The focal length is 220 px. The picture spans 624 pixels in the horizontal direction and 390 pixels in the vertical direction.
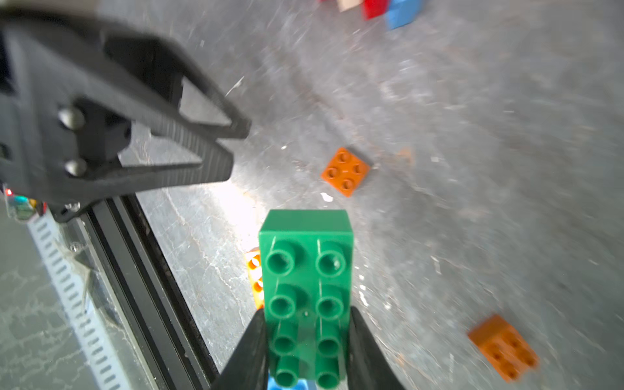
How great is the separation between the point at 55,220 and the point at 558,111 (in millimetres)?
524

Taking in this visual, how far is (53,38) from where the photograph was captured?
0.258 ft

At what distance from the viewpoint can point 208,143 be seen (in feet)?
0.358

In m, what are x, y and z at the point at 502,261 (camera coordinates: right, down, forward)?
(0.175, 0.056, 0.194)

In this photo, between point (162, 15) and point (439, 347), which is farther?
point (162, 15)

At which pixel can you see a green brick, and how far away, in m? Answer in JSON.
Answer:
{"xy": [306, 270], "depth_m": 0.077}

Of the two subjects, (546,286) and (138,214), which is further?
(138,214)

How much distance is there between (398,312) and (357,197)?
4.29 inches

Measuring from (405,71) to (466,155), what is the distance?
9.1 centimetres

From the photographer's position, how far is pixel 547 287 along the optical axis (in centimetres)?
18.9

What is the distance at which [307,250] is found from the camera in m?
0.076

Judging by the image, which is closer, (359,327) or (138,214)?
(359,327)

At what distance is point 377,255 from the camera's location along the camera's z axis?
21.0 cm

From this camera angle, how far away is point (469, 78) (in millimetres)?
198

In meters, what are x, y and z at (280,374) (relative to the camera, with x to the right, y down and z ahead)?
(-0.009, 0.064, 0.083)

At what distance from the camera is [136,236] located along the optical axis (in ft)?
0.808

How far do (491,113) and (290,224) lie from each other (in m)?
0.222

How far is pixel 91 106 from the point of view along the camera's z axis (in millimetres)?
94
